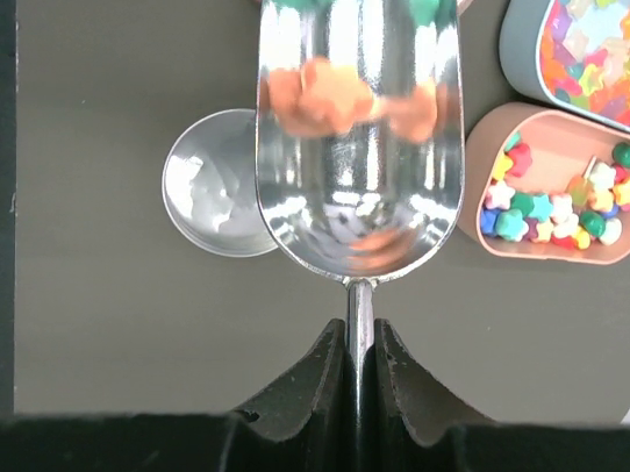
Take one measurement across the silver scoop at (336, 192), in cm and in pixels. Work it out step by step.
Real size ~ 5.7 cm
Edge pixels: (256, 192), (463, 192)
Size in the image = 463 - 256 = 207 px
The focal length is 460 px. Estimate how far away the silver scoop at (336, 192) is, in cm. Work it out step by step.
Distance from the camera = focal length * real size / size in the image = 460 * 5.7 / 207 = 12.7 cm
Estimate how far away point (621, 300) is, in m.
0.499
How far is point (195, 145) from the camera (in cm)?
24.3
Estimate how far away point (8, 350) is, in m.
0.256
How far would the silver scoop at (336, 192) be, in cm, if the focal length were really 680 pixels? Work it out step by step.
Distance from the camera = focal length * real size / size in the image = 680 * 5.7 / 207 = 18.7 cm
